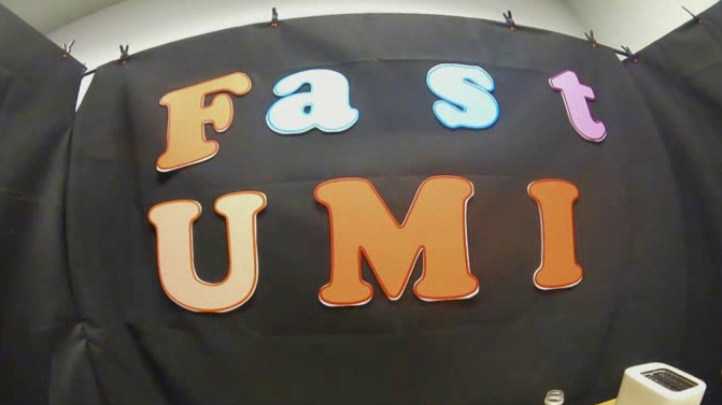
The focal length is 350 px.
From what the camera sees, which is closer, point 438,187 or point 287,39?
point 438,187

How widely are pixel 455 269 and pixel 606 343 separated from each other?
1.561 feet

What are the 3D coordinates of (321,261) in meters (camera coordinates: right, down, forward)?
(-0.076, 0.129, 0.642)

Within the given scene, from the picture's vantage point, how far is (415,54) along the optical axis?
0.772 metres

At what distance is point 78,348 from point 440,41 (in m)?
1.238

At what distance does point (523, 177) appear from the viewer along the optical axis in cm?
67.0

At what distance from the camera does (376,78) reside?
0.749m

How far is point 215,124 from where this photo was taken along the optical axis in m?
0.720

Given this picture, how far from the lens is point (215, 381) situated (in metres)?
0.592

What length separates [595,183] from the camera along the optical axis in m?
0.667

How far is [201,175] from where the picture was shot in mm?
684

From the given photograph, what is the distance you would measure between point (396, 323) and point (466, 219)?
270 millimetres

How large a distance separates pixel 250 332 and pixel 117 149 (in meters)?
0.627

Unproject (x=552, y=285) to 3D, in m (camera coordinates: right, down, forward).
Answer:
(0.414, 0.178, 0.622)

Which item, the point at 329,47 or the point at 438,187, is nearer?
the point at 438,187

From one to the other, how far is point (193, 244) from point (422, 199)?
0.484m

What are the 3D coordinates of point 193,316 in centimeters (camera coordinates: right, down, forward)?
(-35.8, 26.7, 62.1)

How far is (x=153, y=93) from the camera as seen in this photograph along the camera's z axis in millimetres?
764

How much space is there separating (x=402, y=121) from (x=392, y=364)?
570 millimetres

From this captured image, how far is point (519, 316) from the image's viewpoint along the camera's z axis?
613 mm

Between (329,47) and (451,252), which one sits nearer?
(451,252)
